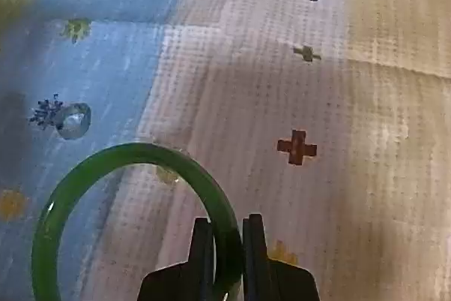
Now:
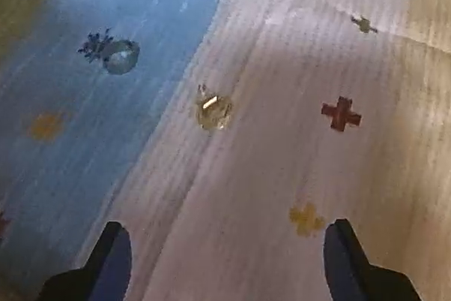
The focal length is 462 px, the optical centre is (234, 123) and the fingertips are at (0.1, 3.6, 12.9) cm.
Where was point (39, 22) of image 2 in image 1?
out of view
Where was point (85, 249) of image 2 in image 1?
out of view
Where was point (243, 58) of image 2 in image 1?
[193, 107]
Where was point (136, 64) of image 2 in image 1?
[89, 128]
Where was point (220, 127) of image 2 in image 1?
[181, 180]
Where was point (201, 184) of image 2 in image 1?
[171, 239]
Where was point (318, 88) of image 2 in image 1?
[270, 127]
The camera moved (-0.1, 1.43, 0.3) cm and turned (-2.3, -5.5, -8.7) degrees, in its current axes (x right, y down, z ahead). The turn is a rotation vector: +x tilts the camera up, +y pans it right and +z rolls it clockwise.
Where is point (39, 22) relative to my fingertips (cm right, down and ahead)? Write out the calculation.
In image 1: out of view, so can't triangulate
Depth ≈ 26.7 cm
Right of the camera ≈ -12.3 cm
Down from the camera ≈ -6.3 cm
Offset = (right, down, depth) − fingertips = (-12.3, -6.3, 26.7) − (0.1, 3.6, 12.9) = (-12.4, -9.9, 13.8) cm
Between the fingers? no
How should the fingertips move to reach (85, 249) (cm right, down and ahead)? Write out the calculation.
In image 1: out of view, so can't triangulate
Depth ≈ 19.8 cm
Right of the camera ≈ -6.8 cm
Down from the camera ≈ 5.7 cm
Offset = (right, down, depth) − fingertips = (-6.8, 5.7, 19.8) − (0.1, 3.6, 12.9) = (-6.9, 2.1, 6.9) cm
Between the fingers? no
